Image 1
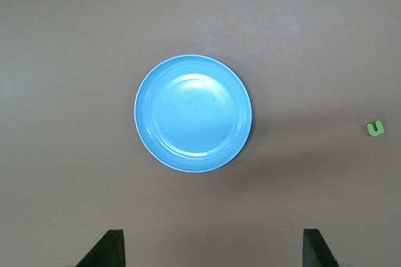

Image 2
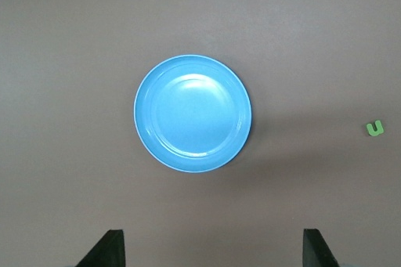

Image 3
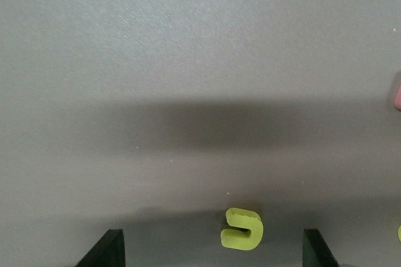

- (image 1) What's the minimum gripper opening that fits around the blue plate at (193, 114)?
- 8.0 inches.
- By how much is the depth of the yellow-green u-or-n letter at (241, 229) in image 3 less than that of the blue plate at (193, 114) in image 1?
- 13.1 inches.
